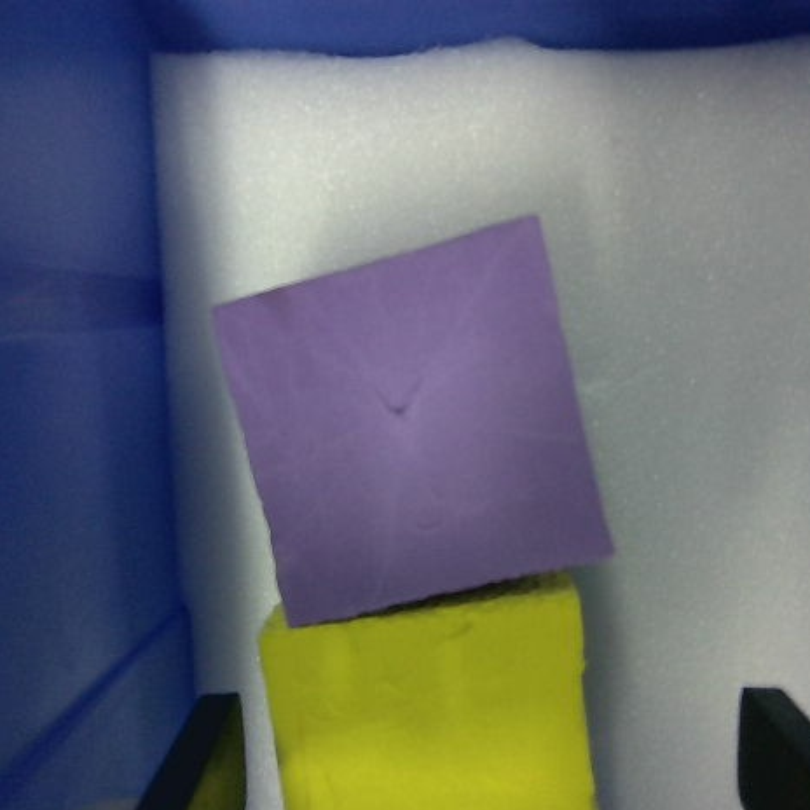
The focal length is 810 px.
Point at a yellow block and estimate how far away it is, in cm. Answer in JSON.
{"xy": [435, 714], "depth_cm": 14.5}
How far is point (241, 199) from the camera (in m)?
0.195
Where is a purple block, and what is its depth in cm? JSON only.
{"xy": [409, 437], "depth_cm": 14.0}
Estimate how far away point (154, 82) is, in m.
0.193
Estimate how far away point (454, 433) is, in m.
0.139
